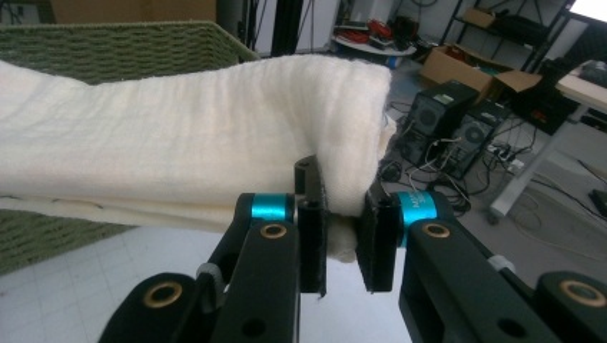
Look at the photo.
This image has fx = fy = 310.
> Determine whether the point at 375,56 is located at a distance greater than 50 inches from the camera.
yes
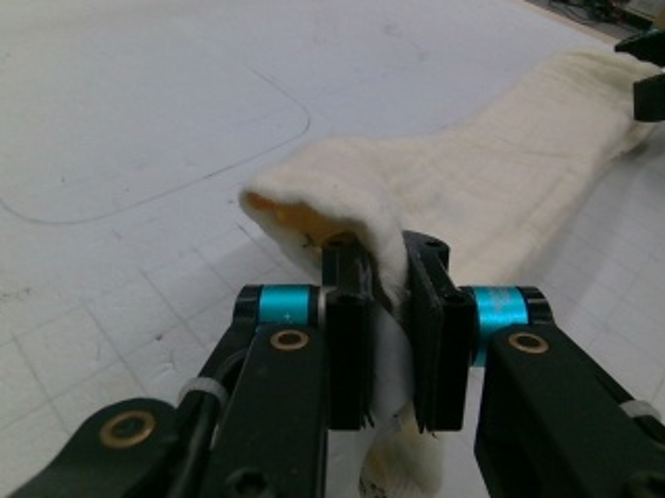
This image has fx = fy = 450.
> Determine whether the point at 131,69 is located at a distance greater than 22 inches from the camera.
no
